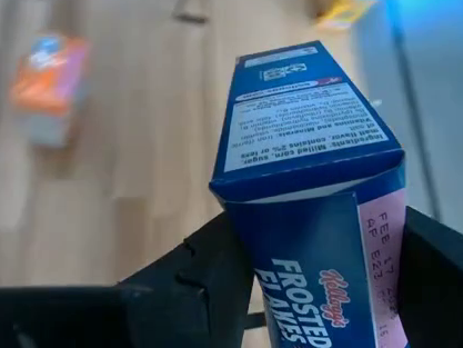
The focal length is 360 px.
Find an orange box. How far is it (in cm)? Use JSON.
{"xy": [49, 87], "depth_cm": 30.6}
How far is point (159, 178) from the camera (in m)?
0.45
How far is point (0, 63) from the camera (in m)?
0.40
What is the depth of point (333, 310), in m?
0.09
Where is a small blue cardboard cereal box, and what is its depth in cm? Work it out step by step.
Location: (308, 182)
Edge pixels: (217, 196), (404, 193)
Apparent size = sqrt((404 - 217)**2 + (196 - 193)**2) = 187 px
Physical size ~ 4.1 cm
Depth = focal length * physical size / apparent size = 360 * 4.1 / 187 = 7.9 cm
